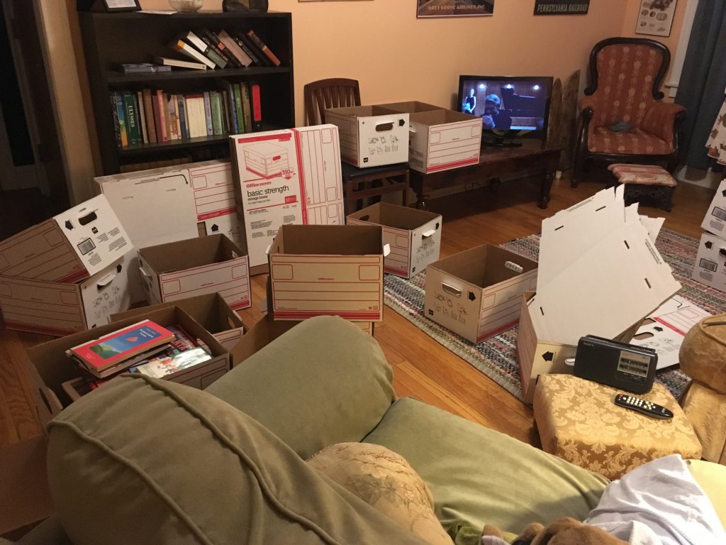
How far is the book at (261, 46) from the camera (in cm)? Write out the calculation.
Opposite edges: (247, 31), (279, 65)
Real size parallel to the image plane: about 25.6 cm
Size in the image = sqrt((279 - 247)^2 + (65 - 31)^2) = 47 px
Focal length: about 590 px
Depth = focal length * real size / size in the image = 590 * 25.6 / 47 = 321.4 cm
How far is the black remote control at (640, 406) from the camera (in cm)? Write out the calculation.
Opposite edges: (614, 397), (673, 417)
Real size parallel to the image plane: about 19.2 cm
Size in the image = sqrt((673 - 614)^2 + (417 - 397)^2) = 62 px
Depth = focal length * real size / size in the image = 590 * 19.2 / 62 = 182.7 cm
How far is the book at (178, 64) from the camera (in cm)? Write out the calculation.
Opposite edges: (157, 60), (206, 68)
Real size parallel to the image plane: about 25.8 cm
Size in the image = sqrt((206 - 157)^2 + (68 - 60)^2) = 50 px
Depth = focal length * real size / size in the image = 590 * 25.8 / 50 = 304.4 cm
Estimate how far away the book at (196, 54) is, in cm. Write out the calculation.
Opposite edges: (175, 42), (214, 68)
Real size parallel to the image plane: about 24.0 cm
Size in the image = sqrt((214 - 175)^2 + (68 - 42)^2) = 47 px
Depth = focal length * real size / size in the image = 590 * 24.0 / 47 = 301.3 cm
